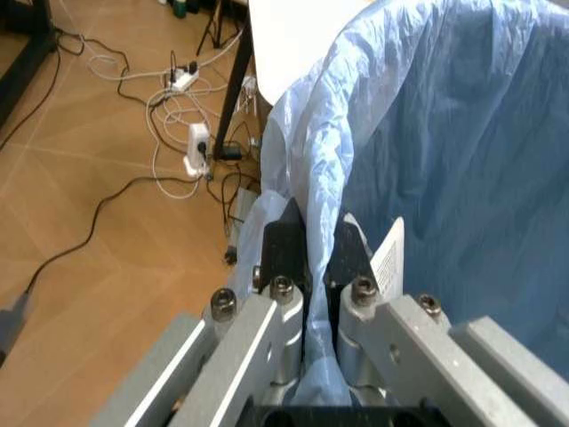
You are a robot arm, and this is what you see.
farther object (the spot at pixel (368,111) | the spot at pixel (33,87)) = The spot at pixel (33,87)
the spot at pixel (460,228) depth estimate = 0.211 m
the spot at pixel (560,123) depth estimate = 0.157 m
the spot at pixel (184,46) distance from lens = 1.775 m
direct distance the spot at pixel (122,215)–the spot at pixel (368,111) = 1.060 m
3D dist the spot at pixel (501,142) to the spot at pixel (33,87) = 1.621 m
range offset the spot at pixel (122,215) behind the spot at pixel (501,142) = 0.840 m
